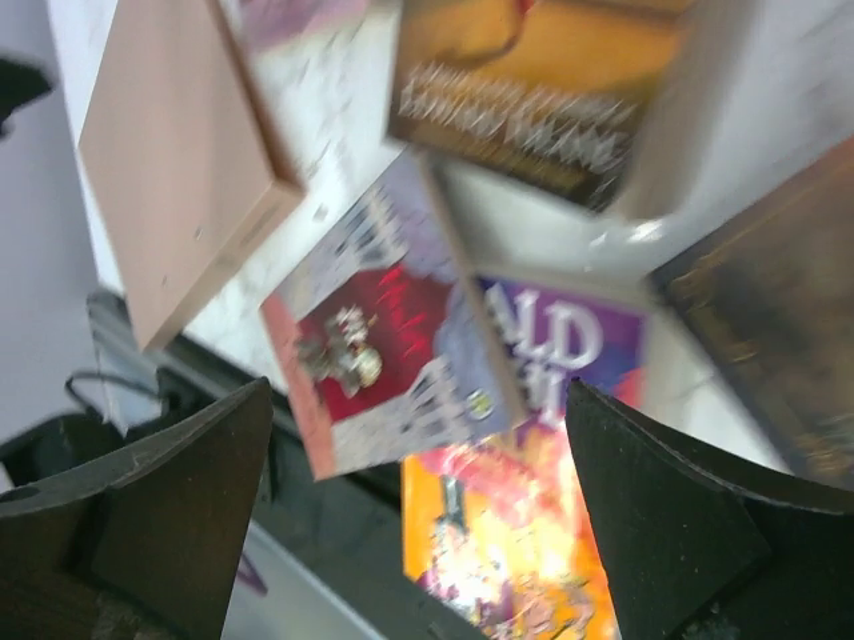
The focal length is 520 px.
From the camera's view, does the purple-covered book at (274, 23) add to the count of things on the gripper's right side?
no
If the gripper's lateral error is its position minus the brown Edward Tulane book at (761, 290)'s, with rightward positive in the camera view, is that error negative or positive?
negative
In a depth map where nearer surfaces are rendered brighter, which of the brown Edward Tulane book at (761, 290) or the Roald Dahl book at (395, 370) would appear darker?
the Roald Dahl book
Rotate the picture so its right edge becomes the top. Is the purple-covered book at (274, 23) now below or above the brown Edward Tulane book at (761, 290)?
below
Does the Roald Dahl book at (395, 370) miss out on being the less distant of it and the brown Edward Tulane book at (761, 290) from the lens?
yes
